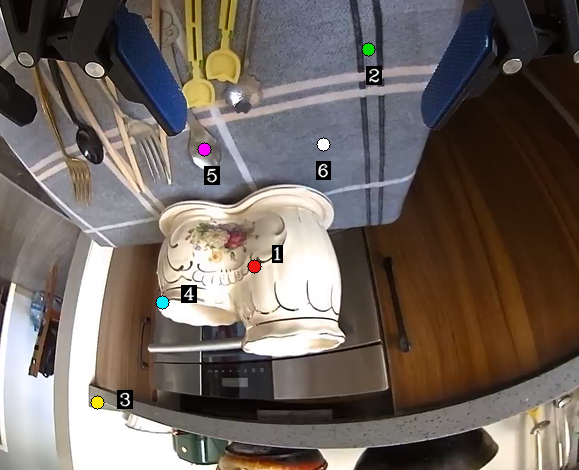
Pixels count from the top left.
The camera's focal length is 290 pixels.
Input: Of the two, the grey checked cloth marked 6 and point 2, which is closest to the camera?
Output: point 2
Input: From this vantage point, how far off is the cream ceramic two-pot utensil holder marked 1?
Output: about 22.7 cm
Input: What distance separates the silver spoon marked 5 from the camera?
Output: about 23.6 cm
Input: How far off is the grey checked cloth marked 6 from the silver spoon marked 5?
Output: about 10.4 cm
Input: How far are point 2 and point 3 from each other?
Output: about 124.1 cm
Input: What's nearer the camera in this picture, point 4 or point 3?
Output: point 4
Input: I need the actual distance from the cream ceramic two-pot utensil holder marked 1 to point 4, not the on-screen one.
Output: about 9.5 cm
